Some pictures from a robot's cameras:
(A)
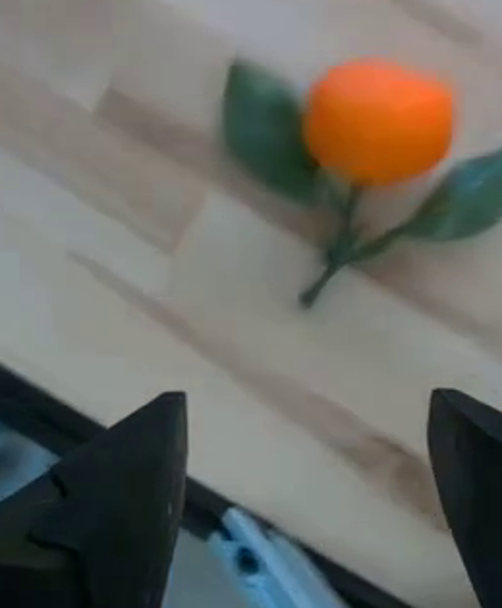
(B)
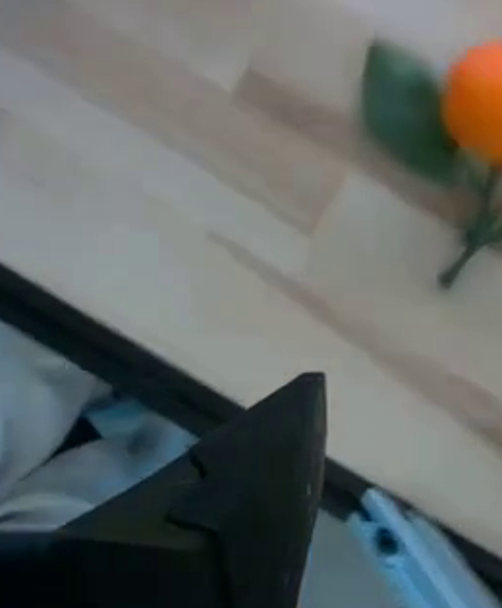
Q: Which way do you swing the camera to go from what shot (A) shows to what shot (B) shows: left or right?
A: left
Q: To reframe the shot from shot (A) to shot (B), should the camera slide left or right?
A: left
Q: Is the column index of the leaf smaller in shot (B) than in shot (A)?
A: no
